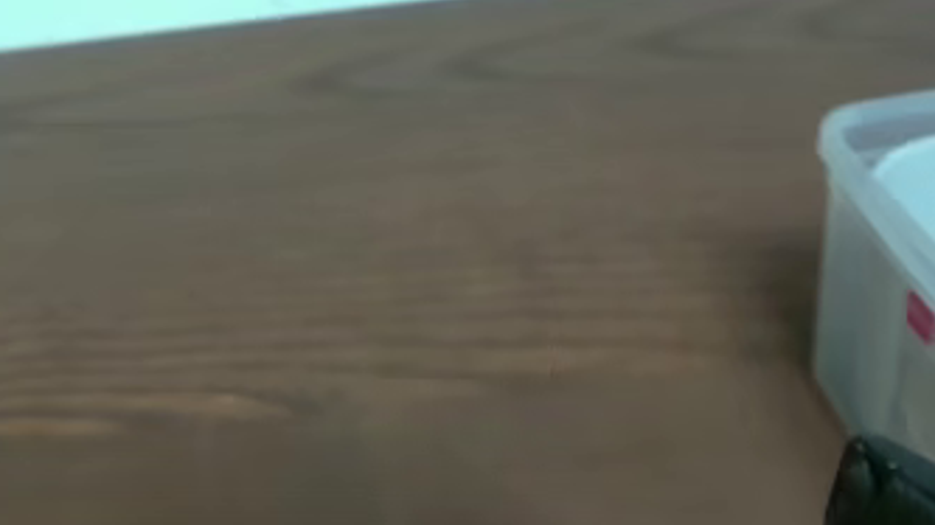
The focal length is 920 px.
### How far would my fingertips travel in a straight line to get to the container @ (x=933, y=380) in centimeters?
The container is located 18.8 cm from the end effector's fingertips.

